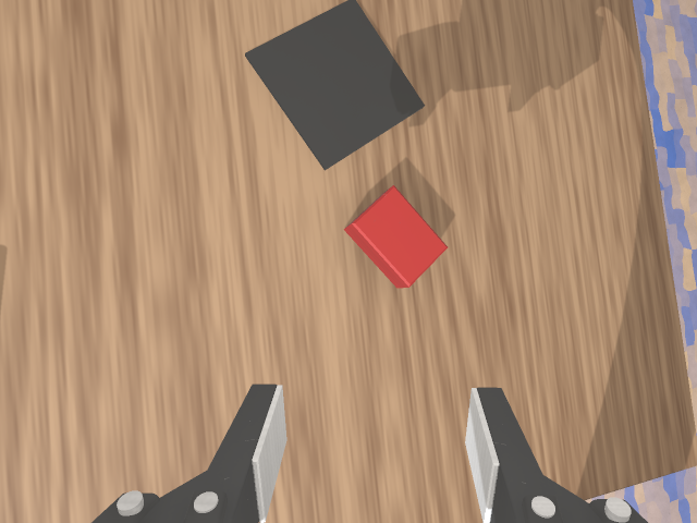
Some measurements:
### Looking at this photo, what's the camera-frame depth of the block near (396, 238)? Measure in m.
Around 0.283 m.

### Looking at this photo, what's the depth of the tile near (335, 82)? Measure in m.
Around 0.307 m.

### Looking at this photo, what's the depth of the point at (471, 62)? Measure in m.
Around 0.336 m.

